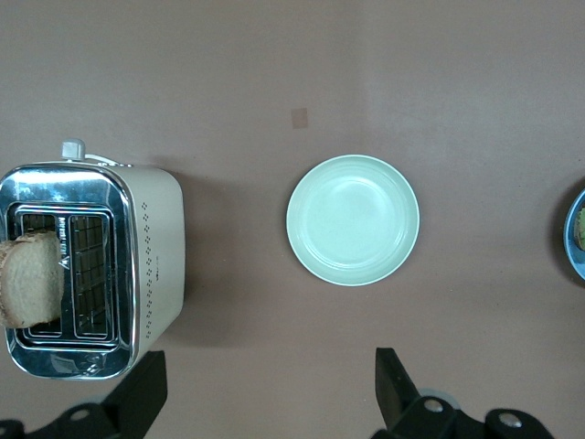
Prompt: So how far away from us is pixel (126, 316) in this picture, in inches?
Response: 15.5 inches

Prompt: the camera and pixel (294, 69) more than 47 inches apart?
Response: No

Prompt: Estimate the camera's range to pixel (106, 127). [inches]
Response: 21.4 inches

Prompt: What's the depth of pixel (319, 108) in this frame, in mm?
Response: 534 millimetres

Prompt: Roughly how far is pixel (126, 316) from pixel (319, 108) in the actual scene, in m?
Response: 0.384 metres

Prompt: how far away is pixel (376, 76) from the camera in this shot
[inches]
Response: 20.8 inches

